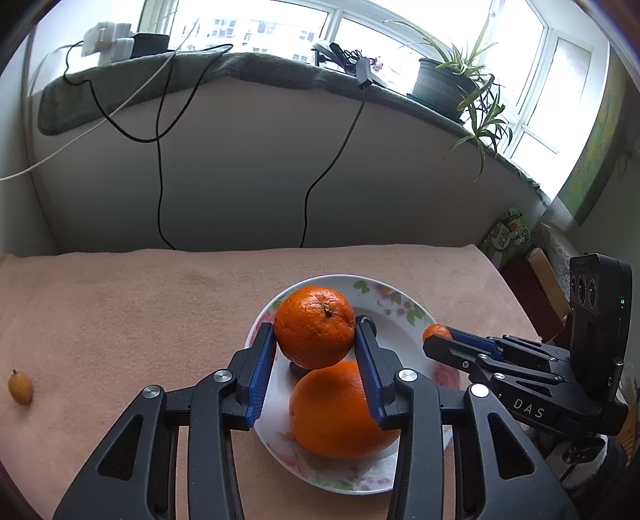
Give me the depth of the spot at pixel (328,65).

From the lens, the spot at pixel (328,65) is about 50.8 cm away.

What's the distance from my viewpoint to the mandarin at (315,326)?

Looking through the camera, the mandarin at (315,326) is about 10.2 cm away.

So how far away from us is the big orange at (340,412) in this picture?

Measured from the camera, the big orange at (340,412) is 10.8 cm away.

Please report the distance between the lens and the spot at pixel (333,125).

In this image, the depth of the spot at pixel (333,125) is roughly 31.2 cm.

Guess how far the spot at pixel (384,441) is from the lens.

The image puts the spot at pixel (384,441) at a depth of 10.9 cm.

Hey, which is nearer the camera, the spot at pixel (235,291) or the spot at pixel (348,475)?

Looking at the spot at pixel (235,291) and the spot at pixel (348,475), what sits nearer the lens is the spot at pixel (348,475).

